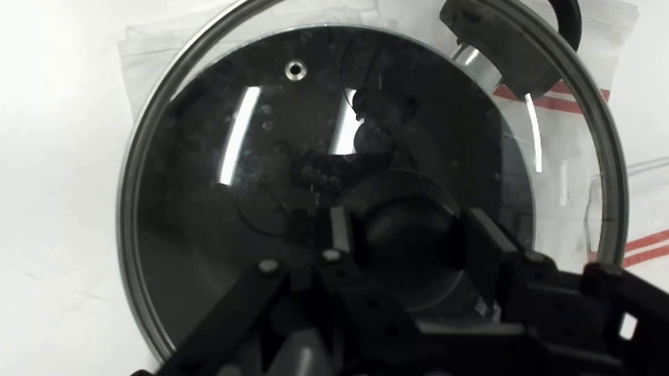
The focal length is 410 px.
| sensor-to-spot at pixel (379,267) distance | 159 millimeters |
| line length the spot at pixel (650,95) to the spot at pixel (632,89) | 20 millimeters |
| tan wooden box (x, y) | not found |
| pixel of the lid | (194,153) |
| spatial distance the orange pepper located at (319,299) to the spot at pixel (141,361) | not in this picture |
